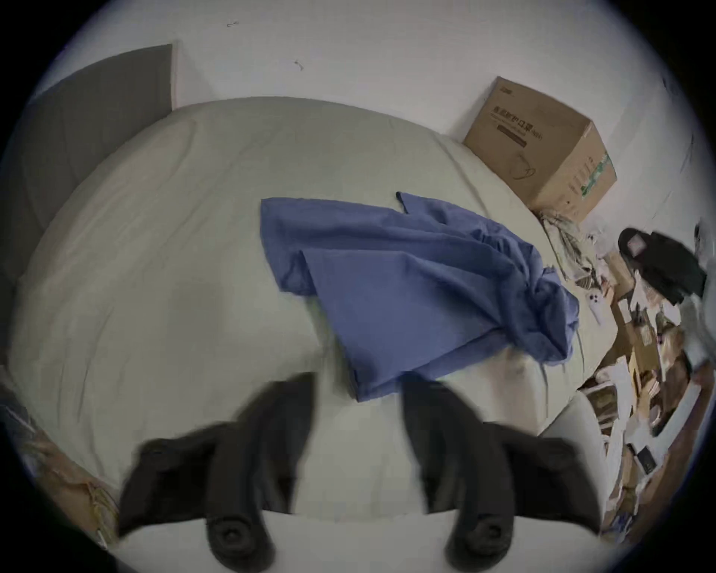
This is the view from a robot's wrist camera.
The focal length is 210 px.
(1) Order the surface at (448,198) and the surface at (186,346) by distance to the camera: which is closest?
Solution: The surface at (186,346).
(2) Quick sanity check: the surface at (525,341) more than 8.8 cm out from the camera? Write 1 for yes and 0 for no.
Solution: 1
(3) Distance of the surface at (283,368) from the lens? I need it in centimeters.
Solution: 13.5 cm.
(4) Which is farther from the spot the photo was taken from, the surface at (181,265) or the surface at (532,198)?
Solution: The surface at (532,198).
(5) The surface at (216,313) — depth? I need it in centimeters.
Solution: 13.9 cm.
(6) What distance is there between the surface at (181,265) and the surface at (283,368)? I need it in centimeters.
Solution: 13.4 cm.
